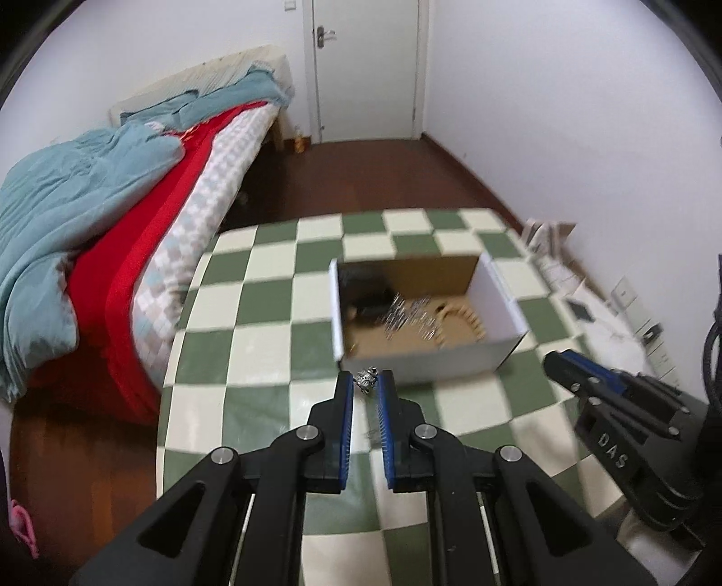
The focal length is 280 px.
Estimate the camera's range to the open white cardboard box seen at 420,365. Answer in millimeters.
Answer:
241 mm
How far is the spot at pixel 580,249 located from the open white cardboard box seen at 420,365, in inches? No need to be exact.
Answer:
37 in
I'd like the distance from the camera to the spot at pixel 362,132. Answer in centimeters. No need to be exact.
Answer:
195 cm
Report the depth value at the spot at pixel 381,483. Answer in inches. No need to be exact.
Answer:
8 in
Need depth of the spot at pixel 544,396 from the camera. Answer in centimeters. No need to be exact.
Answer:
26 cm
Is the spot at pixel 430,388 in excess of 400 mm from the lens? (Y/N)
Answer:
N
